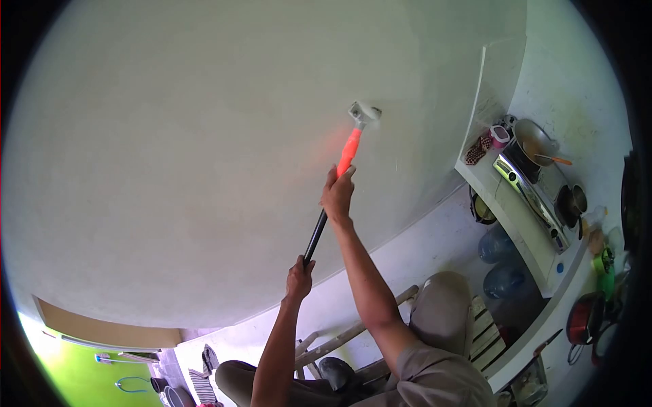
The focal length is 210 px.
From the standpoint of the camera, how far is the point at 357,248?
1.438 ft

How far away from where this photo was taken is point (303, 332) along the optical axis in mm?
1566

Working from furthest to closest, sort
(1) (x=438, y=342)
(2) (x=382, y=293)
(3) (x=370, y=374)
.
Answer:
(3) (x=370, y=374)
(2) (x=382, y=293)
(1) (x=438, y=342)

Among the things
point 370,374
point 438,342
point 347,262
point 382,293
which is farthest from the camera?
point 370,374

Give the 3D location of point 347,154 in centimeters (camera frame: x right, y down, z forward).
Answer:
(6.8, -11.7, 48.2)

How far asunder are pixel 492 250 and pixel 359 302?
4.778 ft

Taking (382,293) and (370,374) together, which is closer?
(382,293)

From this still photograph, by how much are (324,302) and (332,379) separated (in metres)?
1.10

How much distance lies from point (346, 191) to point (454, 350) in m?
0.41

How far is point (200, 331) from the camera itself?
1.95 metres

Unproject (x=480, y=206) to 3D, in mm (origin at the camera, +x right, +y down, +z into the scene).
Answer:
(1372, 24, 1384)

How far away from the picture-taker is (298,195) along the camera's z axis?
0.59m

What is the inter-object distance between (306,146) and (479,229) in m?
1.70

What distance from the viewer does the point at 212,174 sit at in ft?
1.38

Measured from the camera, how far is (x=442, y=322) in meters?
0.26

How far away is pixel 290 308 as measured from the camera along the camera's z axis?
463mm

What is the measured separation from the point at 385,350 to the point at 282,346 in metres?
0.21

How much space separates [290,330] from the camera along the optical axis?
0.42 m

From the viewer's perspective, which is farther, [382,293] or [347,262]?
[347,262]

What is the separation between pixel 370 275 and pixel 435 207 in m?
1.56

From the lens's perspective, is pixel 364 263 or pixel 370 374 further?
pixel 370 374

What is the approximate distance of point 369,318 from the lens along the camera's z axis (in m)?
0.38

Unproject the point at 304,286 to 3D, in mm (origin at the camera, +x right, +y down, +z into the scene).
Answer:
(-37, 221, 523)
